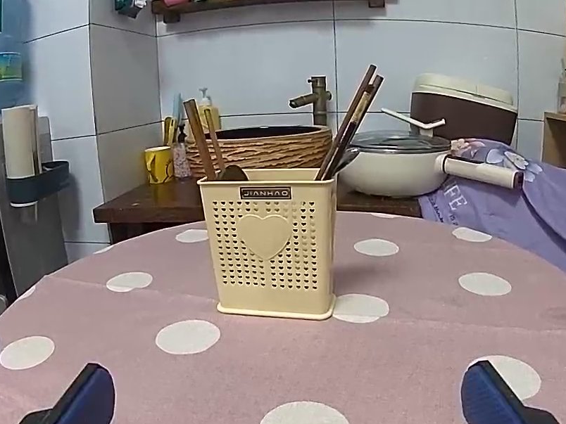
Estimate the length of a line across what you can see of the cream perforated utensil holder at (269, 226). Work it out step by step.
Physical size ≈ 13.5 cm
Opposite edges: (209, 243), (332, 243)
Apparent size = 332 - 209 = 123 px
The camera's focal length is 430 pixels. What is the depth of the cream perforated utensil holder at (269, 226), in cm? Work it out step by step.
Depth = focal length × physical size / apparent size = 430 × 13.5 / 123 = 47.2 cm
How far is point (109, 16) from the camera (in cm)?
102.1
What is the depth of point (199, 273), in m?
0.612
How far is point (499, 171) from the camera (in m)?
0.795
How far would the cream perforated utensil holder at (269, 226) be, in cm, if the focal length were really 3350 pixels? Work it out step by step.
Depth = focal length × physical size / apparent size = 3350 × 13.5 / 123 = 367.7 cm
